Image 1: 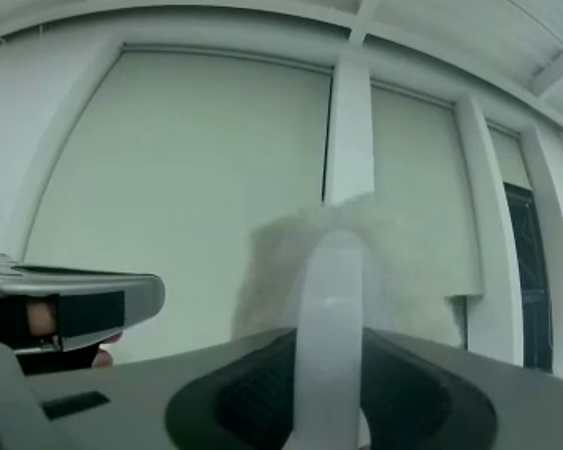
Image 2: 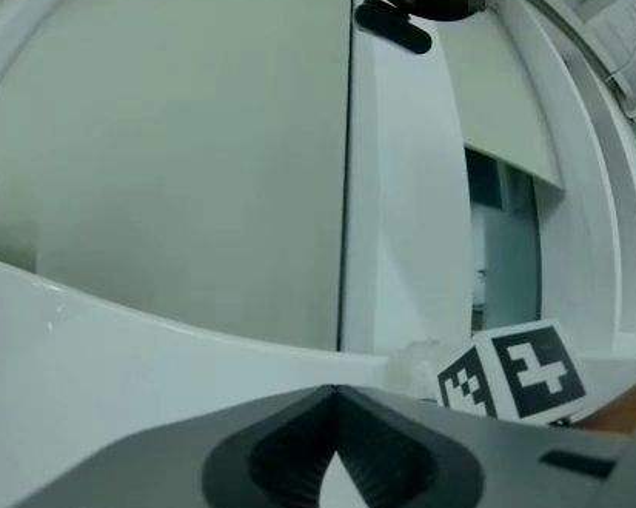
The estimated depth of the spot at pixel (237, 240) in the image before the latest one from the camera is 106.1 centimetres.
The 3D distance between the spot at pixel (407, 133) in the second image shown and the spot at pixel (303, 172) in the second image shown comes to 23.3 centimetres.
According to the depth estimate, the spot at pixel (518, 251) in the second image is 88.9 centimetres from the camera.
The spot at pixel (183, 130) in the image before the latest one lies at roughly 119.5 centimetres from the camera.
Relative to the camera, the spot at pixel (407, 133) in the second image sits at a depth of 37.7 centimetres.
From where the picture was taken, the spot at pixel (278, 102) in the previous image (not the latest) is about 129.1 centimetres away.
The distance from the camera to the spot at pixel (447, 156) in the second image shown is 38.6 centimetres.
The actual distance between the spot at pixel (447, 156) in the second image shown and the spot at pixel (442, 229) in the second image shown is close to 15.1 centimetres.
